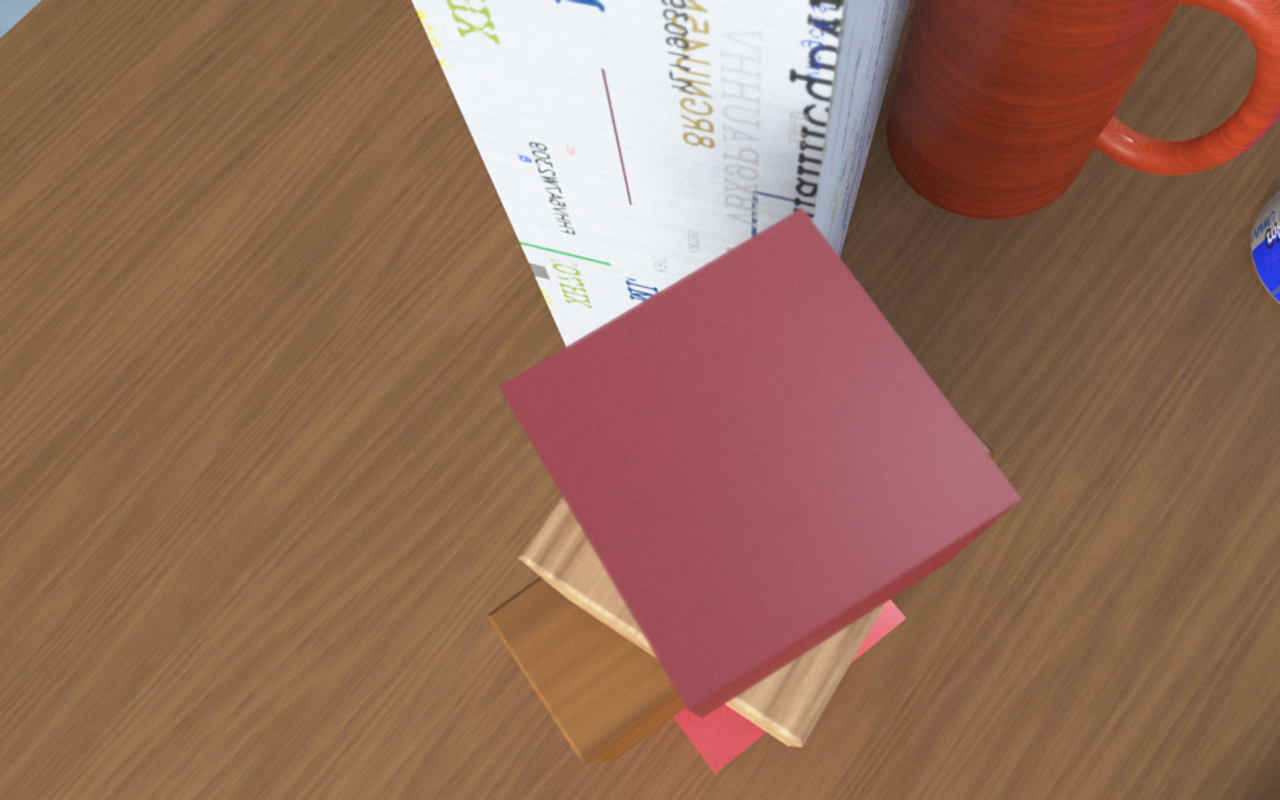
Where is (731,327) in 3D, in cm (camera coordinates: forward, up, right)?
(11.2, 0.8, 1.0)

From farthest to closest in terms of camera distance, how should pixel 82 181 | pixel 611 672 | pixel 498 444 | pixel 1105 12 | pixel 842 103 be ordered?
pixel 82 181 → pixel 498 444 → pixel 1105 12 → pixel 611 672 → pixel 842 103

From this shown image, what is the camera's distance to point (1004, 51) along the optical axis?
0.859 ft

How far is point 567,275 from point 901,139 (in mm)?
169

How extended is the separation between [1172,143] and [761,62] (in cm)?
22.8

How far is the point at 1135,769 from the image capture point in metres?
0.282

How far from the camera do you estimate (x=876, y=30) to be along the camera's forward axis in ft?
0.635

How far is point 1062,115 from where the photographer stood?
0.281 meters

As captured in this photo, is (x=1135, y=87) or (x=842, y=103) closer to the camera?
(x=842, y=103)

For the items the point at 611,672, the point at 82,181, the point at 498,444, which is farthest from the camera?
the point at 82,181

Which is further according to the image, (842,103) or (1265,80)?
(1265,80)

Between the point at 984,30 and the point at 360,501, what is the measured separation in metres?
0.227

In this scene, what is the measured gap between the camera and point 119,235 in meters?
0.367

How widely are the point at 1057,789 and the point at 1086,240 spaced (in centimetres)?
16.9

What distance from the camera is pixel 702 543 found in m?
0.104

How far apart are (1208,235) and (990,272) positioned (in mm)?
70

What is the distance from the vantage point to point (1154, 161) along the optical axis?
0.303 metres

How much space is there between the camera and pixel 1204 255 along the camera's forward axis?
326mm

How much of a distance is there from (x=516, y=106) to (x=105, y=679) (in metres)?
0.256

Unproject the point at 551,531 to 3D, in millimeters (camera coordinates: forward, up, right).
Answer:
(147, -19, -13)

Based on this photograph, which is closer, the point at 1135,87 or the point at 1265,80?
the point at 1265,80

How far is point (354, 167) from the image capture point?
0.367m

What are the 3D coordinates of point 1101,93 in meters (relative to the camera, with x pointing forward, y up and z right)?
(0.276, 0.082, 0.124)
